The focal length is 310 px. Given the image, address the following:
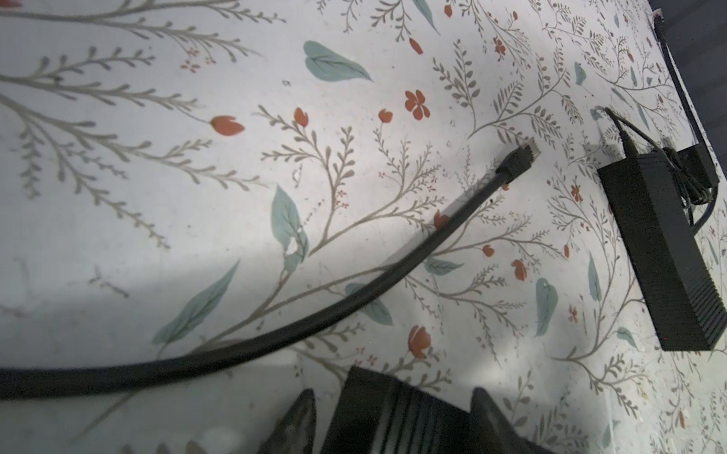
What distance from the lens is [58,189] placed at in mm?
89

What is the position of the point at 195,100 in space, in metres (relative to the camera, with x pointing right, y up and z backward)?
(-0.056, 0.040, -0.111)

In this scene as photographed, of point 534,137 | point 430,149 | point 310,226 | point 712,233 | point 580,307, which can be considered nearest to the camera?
point 310,226

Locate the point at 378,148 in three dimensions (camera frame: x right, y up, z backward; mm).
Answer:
(8, 34, -141)

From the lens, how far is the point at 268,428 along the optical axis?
3.69 inches

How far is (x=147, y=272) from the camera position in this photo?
9.2cm

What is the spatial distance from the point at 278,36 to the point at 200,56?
0.033 meters

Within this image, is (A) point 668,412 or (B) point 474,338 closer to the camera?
(B) point 474,338

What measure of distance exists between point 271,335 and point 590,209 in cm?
23.5

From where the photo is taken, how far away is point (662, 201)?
0.216 m

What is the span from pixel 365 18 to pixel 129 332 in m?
0.158

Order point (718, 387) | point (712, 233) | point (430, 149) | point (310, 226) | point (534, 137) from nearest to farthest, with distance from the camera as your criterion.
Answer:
point (310, 226), point (430, 149), point (534, 137), point (718, 387), point (712, 233)

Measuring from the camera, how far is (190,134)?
10.7cm

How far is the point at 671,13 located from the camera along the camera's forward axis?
488mm

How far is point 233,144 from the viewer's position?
0.369 ft

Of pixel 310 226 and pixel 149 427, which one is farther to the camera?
pixel 310 226

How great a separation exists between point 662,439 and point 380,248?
0.232 metres

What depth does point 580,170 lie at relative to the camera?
0.223 metres

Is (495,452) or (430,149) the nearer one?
(495,452)

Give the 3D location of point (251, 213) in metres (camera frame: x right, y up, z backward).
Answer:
(-0.038, 0.004, -0.109)

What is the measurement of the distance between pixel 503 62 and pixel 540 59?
5.6 centimetres

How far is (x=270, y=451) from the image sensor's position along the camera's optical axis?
71 mm
